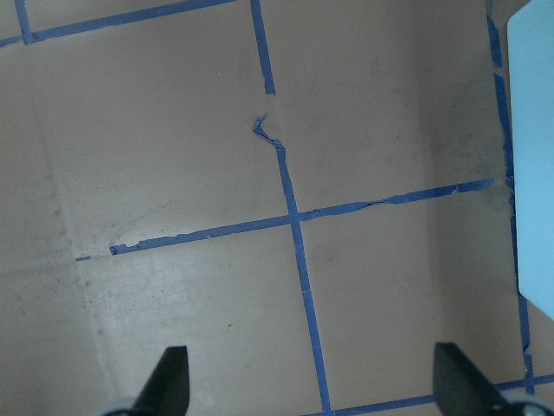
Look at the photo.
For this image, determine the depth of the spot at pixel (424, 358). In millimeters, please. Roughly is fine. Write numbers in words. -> four hundred sixty-six millimetres
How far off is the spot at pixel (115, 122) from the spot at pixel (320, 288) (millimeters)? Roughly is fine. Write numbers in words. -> two hundred ninety millimetres
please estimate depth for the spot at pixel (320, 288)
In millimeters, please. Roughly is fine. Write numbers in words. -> four hundred fifty-five millimetres
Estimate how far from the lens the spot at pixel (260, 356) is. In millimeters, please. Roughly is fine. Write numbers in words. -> four hundred sixty-eight millimetres
